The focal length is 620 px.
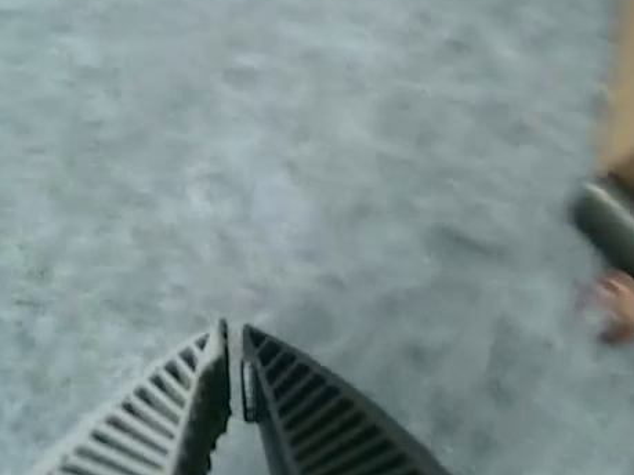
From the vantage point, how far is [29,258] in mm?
158

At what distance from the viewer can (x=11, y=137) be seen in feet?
0.552

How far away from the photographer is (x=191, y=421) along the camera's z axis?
0.319ft

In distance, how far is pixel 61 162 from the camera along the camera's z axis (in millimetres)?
168

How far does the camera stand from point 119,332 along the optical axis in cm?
15.5

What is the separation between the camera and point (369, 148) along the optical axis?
18.2 centimetres

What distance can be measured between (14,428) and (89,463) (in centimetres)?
7.0

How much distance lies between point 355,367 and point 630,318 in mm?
73

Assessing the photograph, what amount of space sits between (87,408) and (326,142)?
0.096 metres

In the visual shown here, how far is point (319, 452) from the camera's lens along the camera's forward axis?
3.57 inches

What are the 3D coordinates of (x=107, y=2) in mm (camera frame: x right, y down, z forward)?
(-62, -70, 187)

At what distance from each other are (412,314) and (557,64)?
0.096m

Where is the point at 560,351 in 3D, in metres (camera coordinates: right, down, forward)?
(0.066, 0.031, 0.170)

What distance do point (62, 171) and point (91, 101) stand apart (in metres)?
0.023

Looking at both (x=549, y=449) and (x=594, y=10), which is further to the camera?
(x=594, y=10)

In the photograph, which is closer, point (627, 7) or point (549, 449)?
point (549, 449)

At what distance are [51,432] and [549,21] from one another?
189 mm

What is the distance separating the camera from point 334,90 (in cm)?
18.8

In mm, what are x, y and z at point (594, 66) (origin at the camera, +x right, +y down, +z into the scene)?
(87, -53, 203)

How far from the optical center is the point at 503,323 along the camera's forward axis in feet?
0.557

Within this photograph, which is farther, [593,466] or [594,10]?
[594,10]
